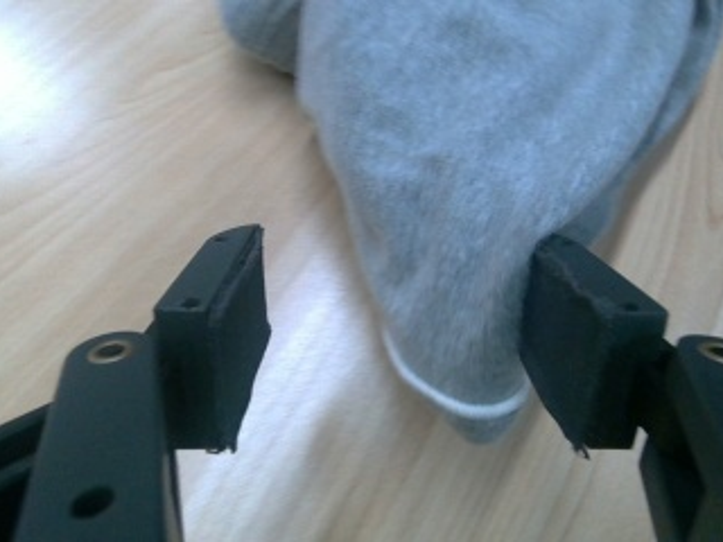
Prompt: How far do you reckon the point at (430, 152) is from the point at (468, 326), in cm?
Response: Roughly 3.8 centimetres

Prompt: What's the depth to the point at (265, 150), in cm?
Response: Roughly 20.2 centimetres

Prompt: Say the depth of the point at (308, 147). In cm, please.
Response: Roughly 20.2 centimetres

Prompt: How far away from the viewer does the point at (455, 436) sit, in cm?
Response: Roughly 14.9 centimetres

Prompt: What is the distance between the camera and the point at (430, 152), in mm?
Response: Roughly 105 millimetres

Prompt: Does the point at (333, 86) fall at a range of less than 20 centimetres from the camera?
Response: Yes

